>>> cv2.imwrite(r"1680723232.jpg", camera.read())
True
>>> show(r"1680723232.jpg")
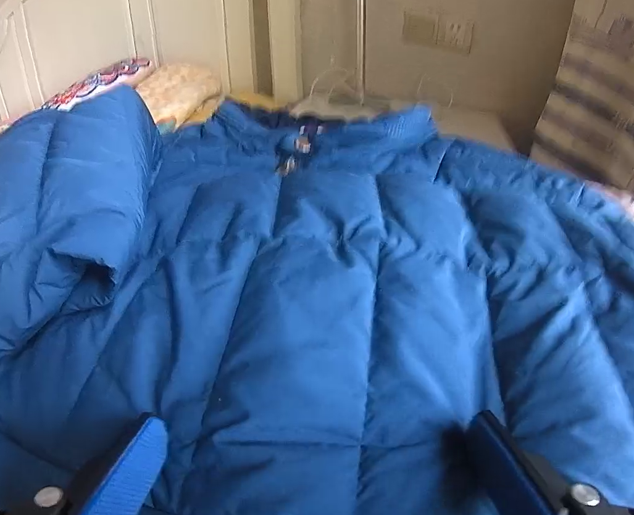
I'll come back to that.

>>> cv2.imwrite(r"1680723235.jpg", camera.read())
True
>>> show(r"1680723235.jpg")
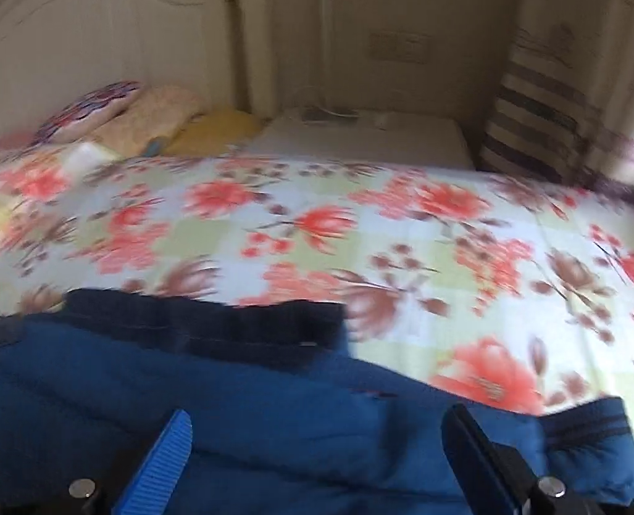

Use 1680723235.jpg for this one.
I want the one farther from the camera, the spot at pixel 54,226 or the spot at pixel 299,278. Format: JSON {"result": "spot at pixel 54,226"}
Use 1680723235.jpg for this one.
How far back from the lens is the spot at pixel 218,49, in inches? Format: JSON {"result_in": 41.0}
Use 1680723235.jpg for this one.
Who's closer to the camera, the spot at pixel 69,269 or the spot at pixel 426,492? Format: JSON {"result": "spot at pixel 426,492"}
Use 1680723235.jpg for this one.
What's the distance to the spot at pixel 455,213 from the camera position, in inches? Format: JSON {"result_in": 14.5}
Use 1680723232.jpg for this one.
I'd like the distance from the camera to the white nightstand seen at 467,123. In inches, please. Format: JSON {"result_in": 32.6}
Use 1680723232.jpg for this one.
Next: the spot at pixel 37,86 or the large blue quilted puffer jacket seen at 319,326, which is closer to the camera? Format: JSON {"result": "large blue quilted puffer jacket seen at 319,326"}
